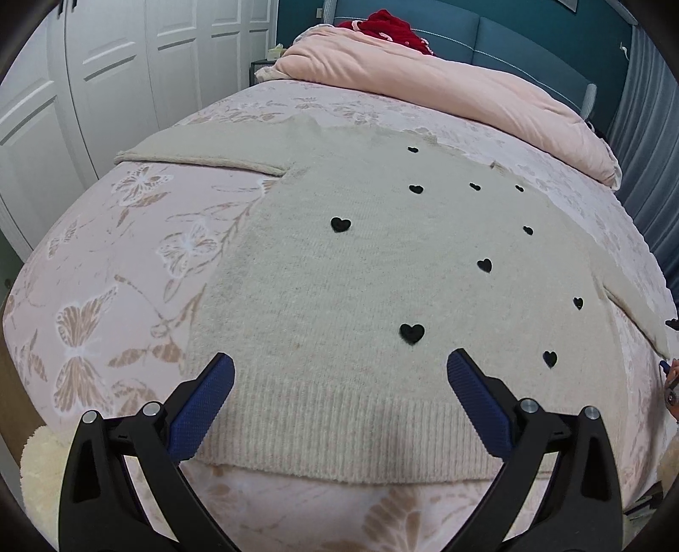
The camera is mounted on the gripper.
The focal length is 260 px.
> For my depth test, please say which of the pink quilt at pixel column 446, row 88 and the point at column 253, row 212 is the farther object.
the pink quilt at pixel column 446, row 88
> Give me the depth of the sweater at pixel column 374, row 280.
approximately 222mm
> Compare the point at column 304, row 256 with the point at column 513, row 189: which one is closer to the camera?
the point at column 304, row 256
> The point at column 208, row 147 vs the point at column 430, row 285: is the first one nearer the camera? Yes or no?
no
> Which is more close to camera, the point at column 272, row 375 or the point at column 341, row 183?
the point at column 272, row 375
